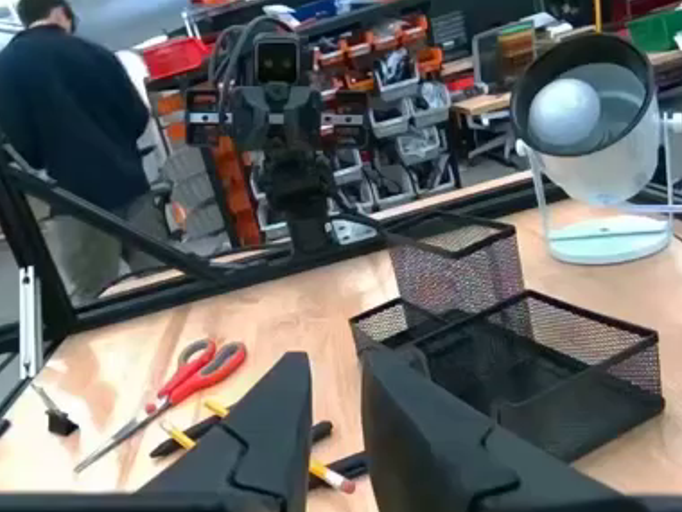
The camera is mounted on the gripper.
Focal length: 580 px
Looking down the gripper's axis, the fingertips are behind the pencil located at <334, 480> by 18.4 centimeters.
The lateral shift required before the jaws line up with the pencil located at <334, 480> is 2.4 centimeters to the right.
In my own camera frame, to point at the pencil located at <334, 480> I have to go down.
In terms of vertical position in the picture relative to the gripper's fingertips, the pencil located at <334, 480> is further down.
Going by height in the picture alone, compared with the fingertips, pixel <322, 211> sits higher.
